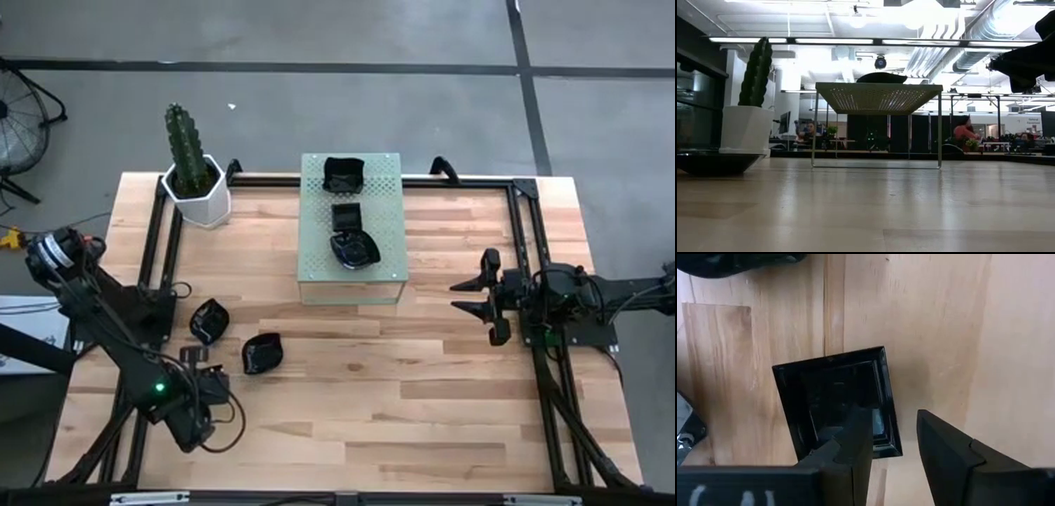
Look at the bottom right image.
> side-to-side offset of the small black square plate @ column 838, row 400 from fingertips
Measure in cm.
left: 3.3
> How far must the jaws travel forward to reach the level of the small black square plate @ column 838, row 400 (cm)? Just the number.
2.4
